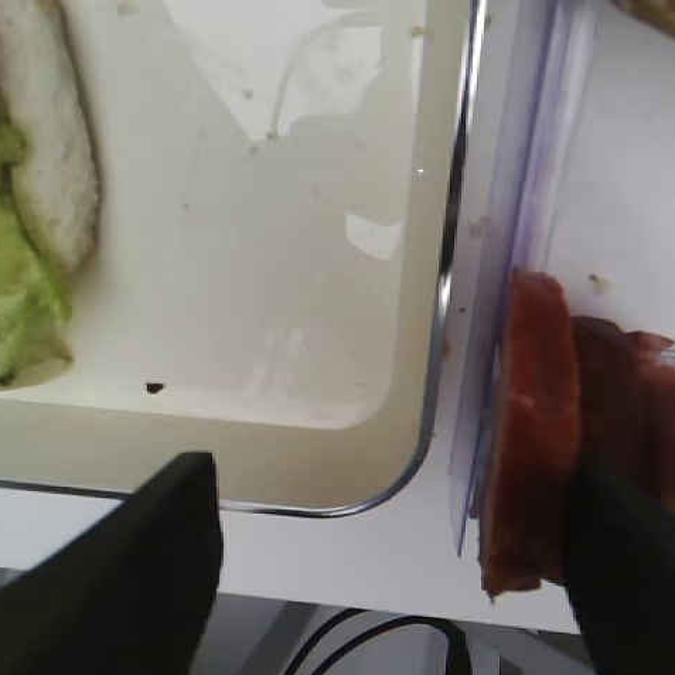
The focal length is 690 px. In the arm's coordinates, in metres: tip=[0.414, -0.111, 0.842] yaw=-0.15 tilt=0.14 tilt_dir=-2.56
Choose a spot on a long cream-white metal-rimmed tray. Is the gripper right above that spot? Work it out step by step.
Long cream-white metal-rimmed tray: at (273, 135)
Going straight down, the gripper lands at: (419, 324)
Error right in the picture ≈ -0.035 m
Error up in the picture ≈ 0.047 m
Picture right, in the arm's axes = (cos(yaw), sin(yaw)) = (cos(-0.15), sin(-0.15)) = (0.989, -0.149)
Picture up, in the arm's axes = (-sin(yaw), cos(yaw)) = (0.149, 0.989)
Move = error right · picture right + error up · picture up = -0.035 · (0.989, -0.149) + 0.047 · (0.149, 0.989) = (-0.028, 0.052) m
Goal = tip + move = (0.414, -0.111) + (-0.028, 0.052) = (0.386, -0.059) m
Distance to move = √((-0.028)² + 0.052²) = 0.059 m
Lined up (within 0.02 m)? 0.059 ≥ 0.02, so no
